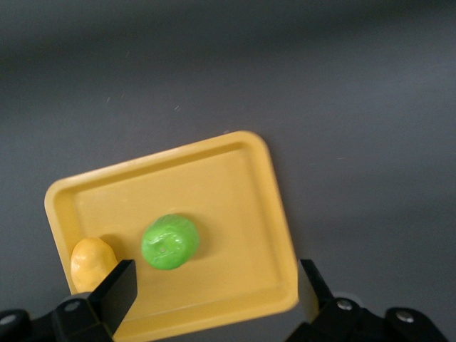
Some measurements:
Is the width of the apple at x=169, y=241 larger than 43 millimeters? Yes.
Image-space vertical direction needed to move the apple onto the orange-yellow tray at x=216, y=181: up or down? up
